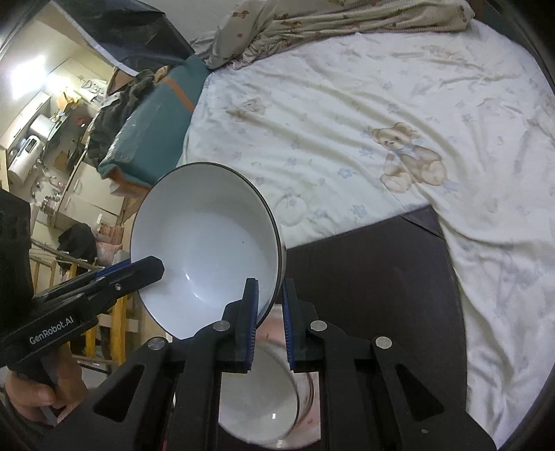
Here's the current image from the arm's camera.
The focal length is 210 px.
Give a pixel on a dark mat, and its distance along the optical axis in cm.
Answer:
(375,271), 23.7 cm
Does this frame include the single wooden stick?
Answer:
No.
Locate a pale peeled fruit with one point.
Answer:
Not in view.
